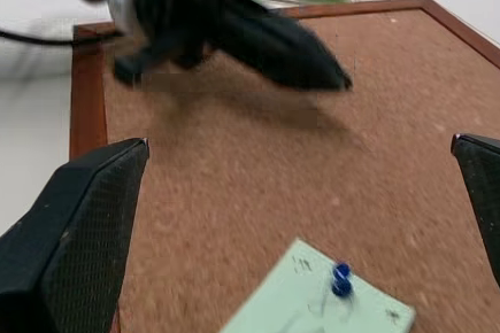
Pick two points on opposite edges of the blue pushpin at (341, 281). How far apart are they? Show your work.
Actual size ~ 1.3 cm
Edges: (341, 262), (341, 297)
Size in the image = 297 - 262 = 35 px
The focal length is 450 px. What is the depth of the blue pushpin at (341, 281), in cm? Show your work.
Depth = focal length * actual size / size in the image = 450 * 1.3 / 35 = 16.7 cm
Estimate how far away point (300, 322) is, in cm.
15.4
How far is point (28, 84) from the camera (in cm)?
27.1
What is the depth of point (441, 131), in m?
0.248
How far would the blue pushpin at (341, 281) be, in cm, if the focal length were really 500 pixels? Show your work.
Depth = focal length * actual size / size in the image = 500 * 1.3 / 35 = 18.6 cm
